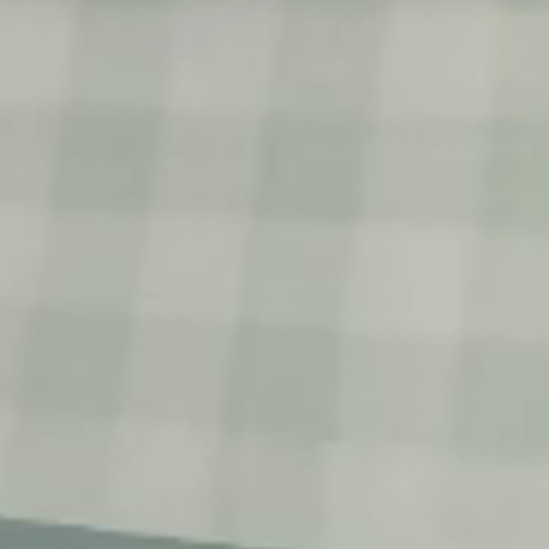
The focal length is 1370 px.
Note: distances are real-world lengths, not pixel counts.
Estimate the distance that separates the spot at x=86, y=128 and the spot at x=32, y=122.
~0.9 inches
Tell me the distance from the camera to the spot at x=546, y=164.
~19.4 inches
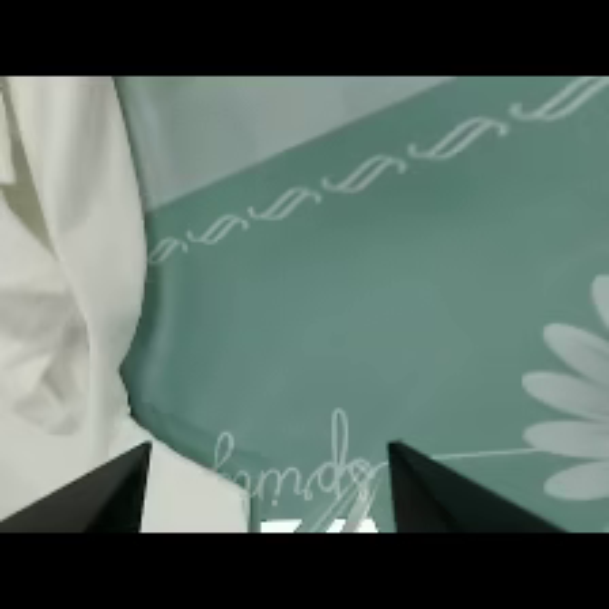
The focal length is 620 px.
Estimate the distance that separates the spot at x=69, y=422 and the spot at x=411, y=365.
~8.6 inches
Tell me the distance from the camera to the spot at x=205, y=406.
~12.6 inches
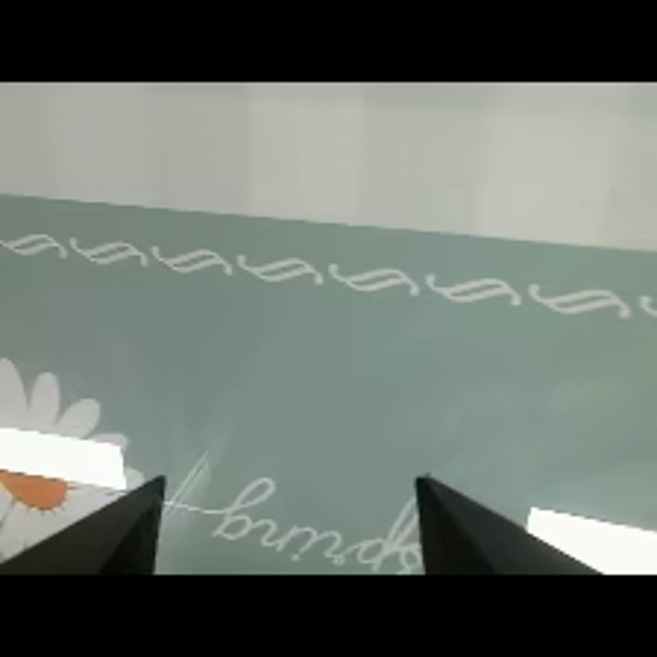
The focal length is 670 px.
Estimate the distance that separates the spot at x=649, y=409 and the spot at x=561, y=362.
~1.5 inches
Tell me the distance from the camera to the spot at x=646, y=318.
~9.5 inches
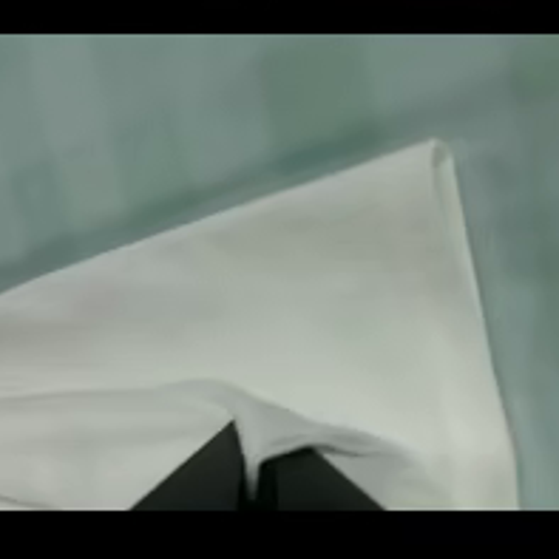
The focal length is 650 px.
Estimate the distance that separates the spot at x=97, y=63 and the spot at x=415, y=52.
~5.4 inches
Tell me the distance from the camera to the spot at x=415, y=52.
~7.6 inches
